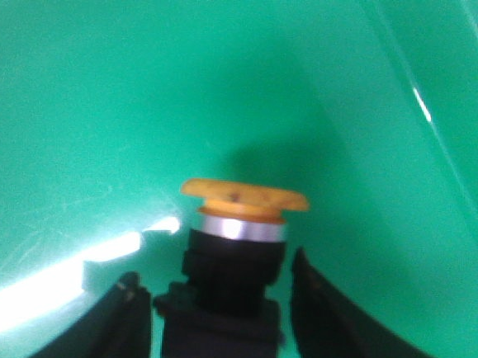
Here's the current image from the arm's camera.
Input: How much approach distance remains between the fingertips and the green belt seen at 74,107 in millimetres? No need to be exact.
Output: 56 mm
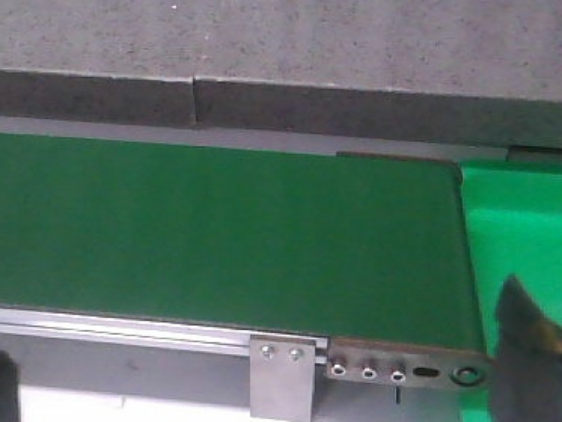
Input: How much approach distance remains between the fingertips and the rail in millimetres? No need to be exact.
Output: 238 mm
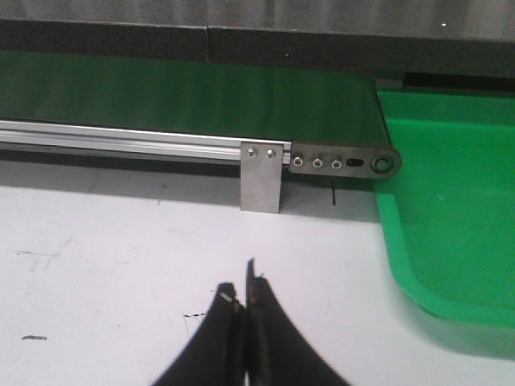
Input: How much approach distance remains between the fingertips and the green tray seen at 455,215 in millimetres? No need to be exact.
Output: 237 mm
